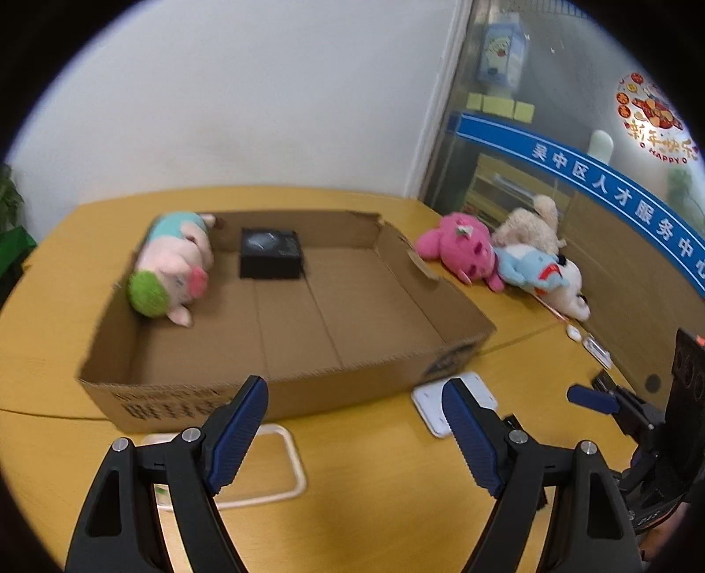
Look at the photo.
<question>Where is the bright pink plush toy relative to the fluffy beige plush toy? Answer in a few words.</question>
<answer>next to it, on its left</answer>
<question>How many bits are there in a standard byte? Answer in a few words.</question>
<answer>eight bits</answer>
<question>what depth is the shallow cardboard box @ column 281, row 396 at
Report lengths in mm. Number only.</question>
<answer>205</answer>
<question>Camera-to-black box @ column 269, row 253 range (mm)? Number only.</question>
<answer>380</answer>
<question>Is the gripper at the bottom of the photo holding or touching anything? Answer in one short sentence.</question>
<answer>No, the gripper's jaws are open and not holding anything.</answer>
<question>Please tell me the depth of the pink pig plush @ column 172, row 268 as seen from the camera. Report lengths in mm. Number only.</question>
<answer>248</answer>
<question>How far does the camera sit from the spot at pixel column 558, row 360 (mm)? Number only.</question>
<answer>410</answer>
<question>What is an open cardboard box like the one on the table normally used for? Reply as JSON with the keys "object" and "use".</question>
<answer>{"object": "open cardboard box", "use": "holding, storing or carrying things"}</answer>
